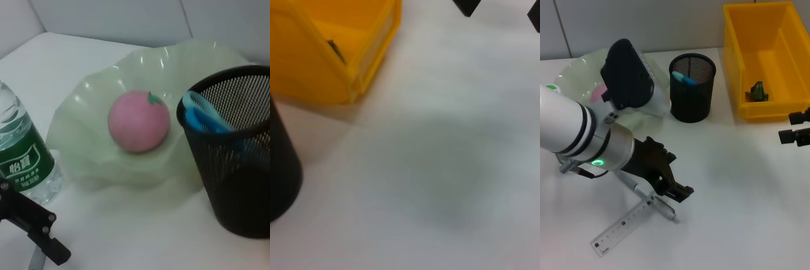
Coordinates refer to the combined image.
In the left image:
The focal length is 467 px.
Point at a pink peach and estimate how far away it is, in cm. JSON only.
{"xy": [138, 121], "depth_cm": 46.1}
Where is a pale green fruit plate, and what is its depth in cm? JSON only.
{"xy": [87, 99], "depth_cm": 54.1}
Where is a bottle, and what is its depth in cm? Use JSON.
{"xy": [2, 131], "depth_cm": 43.6}
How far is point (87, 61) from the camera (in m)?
0.741
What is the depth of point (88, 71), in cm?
71.0
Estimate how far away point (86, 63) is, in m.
0.737
